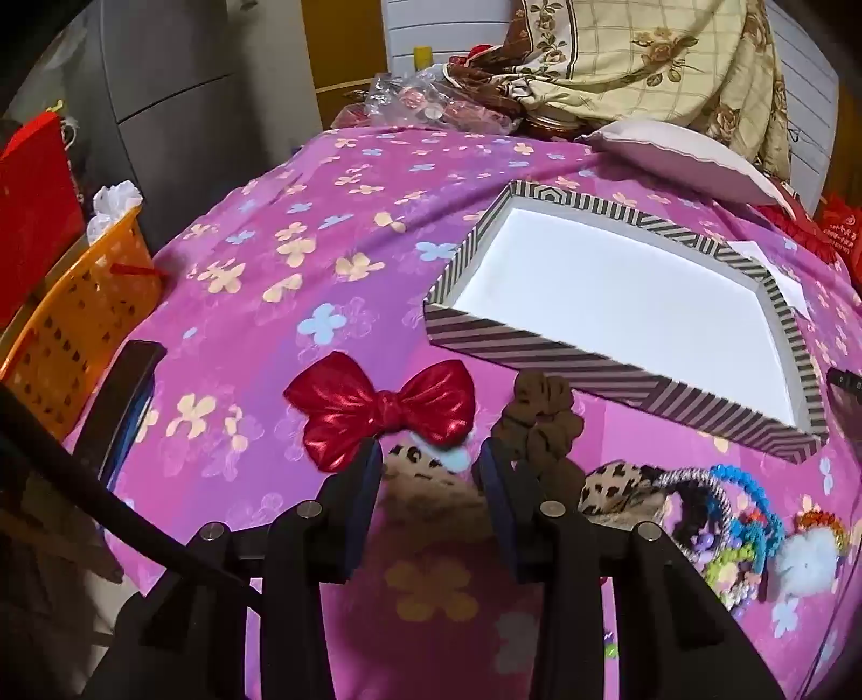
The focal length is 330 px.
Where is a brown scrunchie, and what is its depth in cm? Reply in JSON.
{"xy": [540, 426], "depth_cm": 15.0}
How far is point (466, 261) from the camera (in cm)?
24.3
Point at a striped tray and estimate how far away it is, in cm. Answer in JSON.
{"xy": [516, 348], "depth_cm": 18.7}
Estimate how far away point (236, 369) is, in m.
0.22
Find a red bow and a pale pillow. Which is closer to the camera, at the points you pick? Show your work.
Red bow: at (333, 392), depth: about 18.2 cm
Pale pillow: at (672, 152), depth: about 32.9 cm
Depths: 18.2 < 32.9
Closer: red bow
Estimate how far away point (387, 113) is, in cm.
63.4
